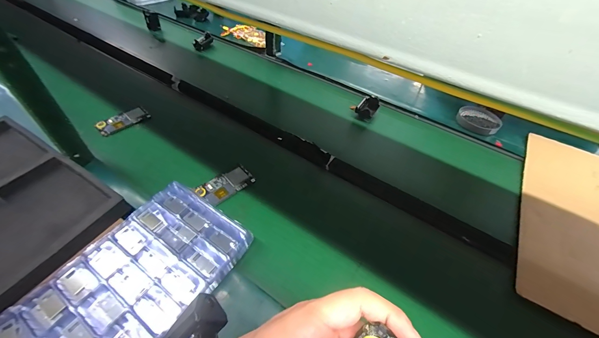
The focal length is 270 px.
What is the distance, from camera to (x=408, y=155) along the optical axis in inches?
26.57

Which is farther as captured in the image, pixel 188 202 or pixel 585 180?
pixel 585 180

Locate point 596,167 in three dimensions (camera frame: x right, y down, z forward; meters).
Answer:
(0.753, -0.003, 0.679)

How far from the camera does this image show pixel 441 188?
0.619 meters

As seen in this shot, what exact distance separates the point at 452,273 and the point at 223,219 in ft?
1.431

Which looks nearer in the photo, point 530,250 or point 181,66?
point 530,250

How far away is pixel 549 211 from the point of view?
0.596 metres

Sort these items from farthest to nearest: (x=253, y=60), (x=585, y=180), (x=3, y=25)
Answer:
1. (x=253, y=60)
2. (x=585, y=180)
3. (x=3, y=25)

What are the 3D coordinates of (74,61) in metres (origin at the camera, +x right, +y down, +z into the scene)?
(-0.513, -0.246, 0.612)

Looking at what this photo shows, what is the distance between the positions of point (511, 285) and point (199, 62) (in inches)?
43.39

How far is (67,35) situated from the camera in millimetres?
558

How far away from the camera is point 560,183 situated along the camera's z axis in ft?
2.129

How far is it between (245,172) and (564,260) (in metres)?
0.644

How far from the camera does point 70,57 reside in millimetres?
599

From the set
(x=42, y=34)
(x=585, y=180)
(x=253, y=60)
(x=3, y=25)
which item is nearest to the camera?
(x=3, y=25)

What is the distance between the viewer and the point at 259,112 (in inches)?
42.38

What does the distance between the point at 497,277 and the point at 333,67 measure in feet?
2.544

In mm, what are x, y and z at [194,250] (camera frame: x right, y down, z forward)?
(-178, 139, 454)

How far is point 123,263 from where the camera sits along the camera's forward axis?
1.437 ft

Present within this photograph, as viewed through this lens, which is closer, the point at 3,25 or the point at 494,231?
the point at 3,25

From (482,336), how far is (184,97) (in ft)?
3.007

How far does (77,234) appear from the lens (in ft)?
1.444

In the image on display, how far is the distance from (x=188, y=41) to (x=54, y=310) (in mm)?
1000
